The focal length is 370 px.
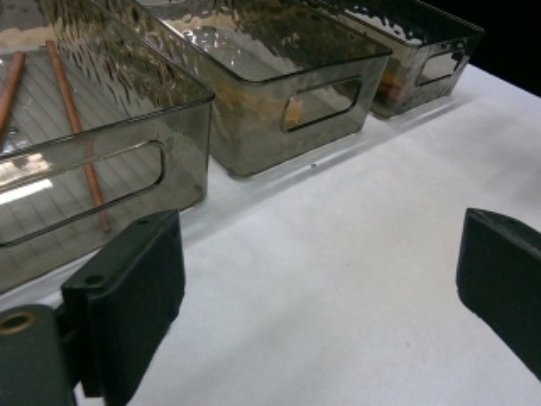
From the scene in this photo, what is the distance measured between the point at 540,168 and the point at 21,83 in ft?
1.570

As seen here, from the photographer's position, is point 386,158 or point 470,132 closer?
point 386,158

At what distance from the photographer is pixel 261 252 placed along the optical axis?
22.2 cm

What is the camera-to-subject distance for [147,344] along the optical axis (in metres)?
0.077

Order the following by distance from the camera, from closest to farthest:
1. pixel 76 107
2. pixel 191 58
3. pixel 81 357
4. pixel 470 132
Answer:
pixel 81 357 → pixel 191 58 → pixel 76 107 → pixel 470 132

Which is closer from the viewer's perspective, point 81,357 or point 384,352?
point 81,357

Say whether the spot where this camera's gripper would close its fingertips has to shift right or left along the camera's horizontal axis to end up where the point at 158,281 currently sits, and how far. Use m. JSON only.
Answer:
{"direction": "left", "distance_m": 0.042}

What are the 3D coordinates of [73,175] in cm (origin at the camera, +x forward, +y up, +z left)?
(16.7, 1.2, 8.7)

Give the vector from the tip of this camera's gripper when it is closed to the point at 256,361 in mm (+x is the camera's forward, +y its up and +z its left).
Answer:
(62, -69, 24)

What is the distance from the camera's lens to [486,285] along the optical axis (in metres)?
0.082

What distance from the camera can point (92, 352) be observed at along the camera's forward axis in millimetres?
65

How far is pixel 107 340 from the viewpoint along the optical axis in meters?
0.065

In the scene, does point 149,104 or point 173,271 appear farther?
point 149,104

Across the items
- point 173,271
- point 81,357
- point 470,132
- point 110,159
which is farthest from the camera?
point 470,132

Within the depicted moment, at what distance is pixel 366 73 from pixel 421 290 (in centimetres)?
16.9

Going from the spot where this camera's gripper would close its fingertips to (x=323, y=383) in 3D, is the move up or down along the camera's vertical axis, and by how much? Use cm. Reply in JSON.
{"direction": "down", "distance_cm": 7.8}

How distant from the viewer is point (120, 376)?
0.224 feet

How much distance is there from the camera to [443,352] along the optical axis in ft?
0.620

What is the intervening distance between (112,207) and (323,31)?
25.3 centimetres

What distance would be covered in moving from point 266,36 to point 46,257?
0.324 meters

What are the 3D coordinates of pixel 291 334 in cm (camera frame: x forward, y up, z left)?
(18.6, -6.7, -1.1)

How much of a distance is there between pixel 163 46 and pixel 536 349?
0.279m

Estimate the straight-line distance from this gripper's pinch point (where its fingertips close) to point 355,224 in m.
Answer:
0.146

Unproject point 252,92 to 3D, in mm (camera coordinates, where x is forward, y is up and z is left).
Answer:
(218, 66, 10)

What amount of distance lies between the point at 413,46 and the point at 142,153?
254mm

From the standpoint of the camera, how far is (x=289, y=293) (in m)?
0.204

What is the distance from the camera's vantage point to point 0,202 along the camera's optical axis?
0.500 feet
